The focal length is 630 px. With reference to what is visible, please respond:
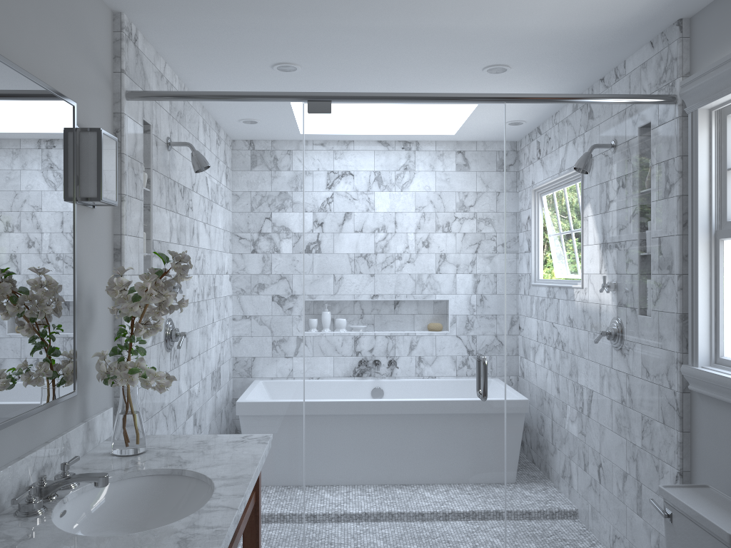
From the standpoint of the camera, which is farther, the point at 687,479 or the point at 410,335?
the point at 410,335

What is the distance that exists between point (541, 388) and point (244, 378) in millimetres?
3002

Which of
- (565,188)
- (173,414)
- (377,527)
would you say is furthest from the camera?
(565,188)

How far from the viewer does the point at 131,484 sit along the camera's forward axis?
200 cm

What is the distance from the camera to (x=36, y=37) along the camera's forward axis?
1.89 meters

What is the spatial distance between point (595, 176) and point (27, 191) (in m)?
5.71

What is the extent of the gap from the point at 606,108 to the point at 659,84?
419 centimetres

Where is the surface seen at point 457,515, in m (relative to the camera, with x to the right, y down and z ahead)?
(0.73, 1.91, 5.01)

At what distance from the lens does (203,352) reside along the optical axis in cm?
593

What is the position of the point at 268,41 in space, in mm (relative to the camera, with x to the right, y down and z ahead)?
(-439, -1046, 2851)

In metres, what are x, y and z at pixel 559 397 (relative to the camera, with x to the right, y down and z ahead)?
(1.77, 1.13, 5.80)

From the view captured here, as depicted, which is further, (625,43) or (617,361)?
(617,361)

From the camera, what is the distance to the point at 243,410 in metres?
5.76

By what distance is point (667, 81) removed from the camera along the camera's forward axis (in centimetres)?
269

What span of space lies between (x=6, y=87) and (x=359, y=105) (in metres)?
6.34

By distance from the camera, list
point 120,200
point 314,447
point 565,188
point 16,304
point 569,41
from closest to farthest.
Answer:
point 16,304
point 120,200
point 569,41
point 314,447
point 565,188

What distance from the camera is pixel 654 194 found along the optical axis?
5.87 meters

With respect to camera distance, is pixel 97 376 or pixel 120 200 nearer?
pixel 97 376

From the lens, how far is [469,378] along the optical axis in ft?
21.3

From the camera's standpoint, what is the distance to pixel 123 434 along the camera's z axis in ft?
7.13

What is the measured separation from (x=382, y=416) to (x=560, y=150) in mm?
3569

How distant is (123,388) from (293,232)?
5.09m

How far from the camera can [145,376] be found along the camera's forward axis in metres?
2.13
